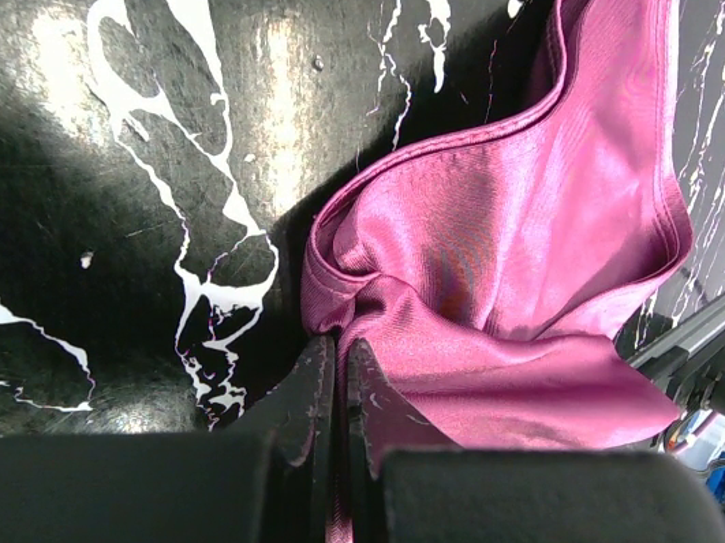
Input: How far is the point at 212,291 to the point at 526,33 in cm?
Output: I'd say 11.9 cm.
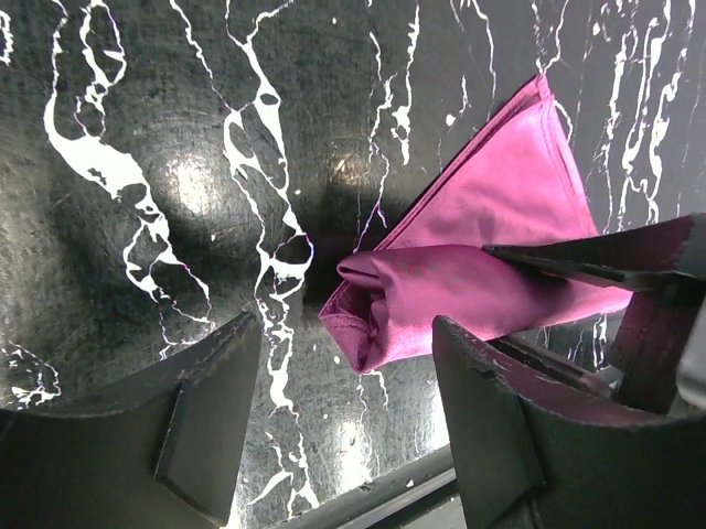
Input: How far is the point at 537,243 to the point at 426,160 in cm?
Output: I'd say 9.8 cm.
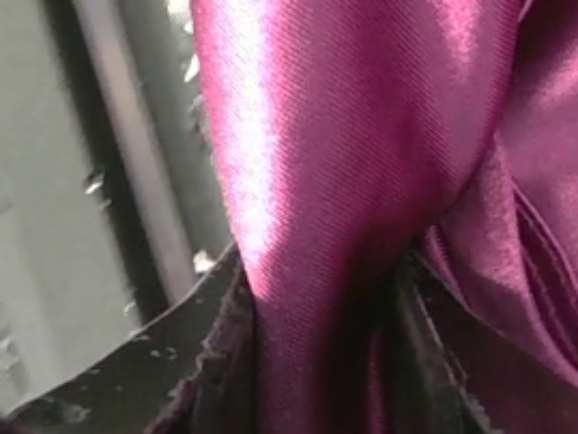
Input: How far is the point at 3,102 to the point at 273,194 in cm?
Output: I'd say 14.2 cm.
